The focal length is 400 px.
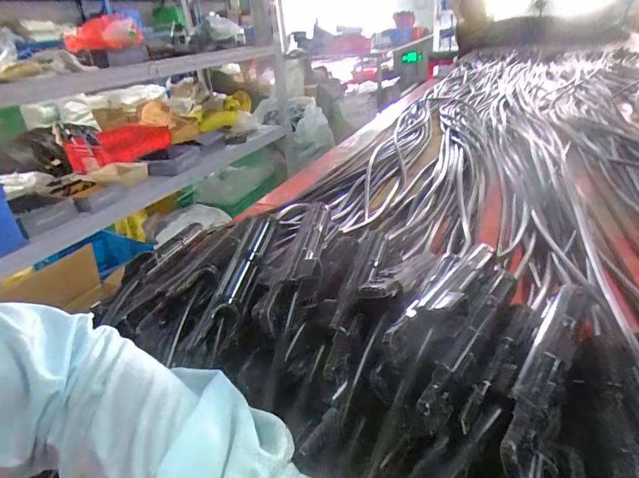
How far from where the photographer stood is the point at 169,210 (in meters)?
2.197

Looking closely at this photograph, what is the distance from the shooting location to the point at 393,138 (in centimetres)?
103.7

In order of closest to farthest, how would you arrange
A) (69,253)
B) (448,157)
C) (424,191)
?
1. (424,191)
2. (448,157)
3. (69,253)

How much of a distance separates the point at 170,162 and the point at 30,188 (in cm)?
52.8

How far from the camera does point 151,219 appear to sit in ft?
7.011

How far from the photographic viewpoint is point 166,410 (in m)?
0.240

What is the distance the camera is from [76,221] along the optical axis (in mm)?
1375

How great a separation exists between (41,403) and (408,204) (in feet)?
1.942

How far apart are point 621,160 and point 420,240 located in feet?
1.725

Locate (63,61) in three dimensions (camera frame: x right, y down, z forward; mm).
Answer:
(-893, -620, 1390)

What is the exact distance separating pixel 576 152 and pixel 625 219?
1.033 ft

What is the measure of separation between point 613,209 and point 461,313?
49.5cm

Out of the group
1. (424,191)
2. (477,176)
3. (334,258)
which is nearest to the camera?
(334,258)

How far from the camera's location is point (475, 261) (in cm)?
36.5

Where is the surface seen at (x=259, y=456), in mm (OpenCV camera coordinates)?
(-33, 119, 217)

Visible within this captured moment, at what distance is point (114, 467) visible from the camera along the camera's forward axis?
0.757 feet

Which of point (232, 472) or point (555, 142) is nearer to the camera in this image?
point (232, 472)

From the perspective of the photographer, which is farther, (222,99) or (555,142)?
(222,99)

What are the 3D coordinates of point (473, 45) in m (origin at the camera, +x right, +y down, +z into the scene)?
(0.773, -0.971, 1.995)

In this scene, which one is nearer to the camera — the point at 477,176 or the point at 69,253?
the point at 477,176

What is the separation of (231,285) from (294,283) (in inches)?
2.54

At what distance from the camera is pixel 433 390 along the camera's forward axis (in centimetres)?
24.7

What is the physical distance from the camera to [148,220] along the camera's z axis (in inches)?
84.56
